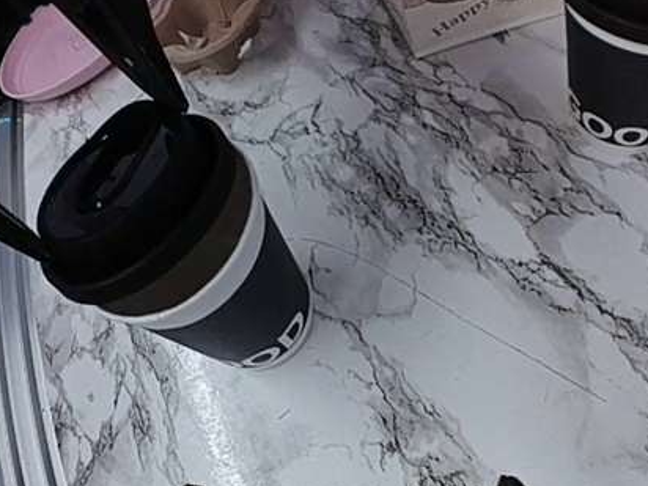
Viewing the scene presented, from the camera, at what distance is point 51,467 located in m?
0.296

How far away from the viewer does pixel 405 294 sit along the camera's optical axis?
28.3cm

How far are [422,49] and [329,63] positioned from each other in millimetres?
69

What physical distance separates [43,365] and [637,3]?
402mm

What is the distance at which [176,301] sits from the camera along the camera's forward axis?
18.4 cm

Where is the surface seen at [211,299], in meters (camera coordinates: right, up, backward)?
(-0.041, -0.021, -0.194)

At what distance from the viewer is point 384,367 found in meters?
0.269

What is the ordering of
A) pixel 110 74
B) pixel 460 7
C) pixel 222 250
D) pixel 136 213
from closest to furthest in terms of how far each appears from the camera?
pixel 136 213
pixel 222 250
pixel 460 7
pixel 110 74

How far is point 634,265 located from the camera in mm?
252

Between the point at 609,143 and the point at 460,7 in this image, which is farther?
the point at 460,7

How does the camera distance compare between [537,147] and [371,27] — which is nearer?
[537,147]

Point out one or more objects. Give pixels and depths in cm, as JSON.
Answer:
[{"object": "lid", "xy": [129, 203], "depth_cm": 16.3}]

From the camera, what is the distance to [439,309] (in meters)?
0.274

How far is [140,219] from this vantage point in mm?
164

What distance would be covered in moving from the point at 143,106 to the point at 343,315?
0.150 meters

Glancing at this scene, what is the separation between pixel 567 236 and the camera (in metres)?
0.270

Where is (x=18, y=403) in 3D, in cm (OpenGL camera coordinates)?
(-21.3, -11.1, -32.5)

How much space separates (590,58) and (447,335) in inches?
6.10
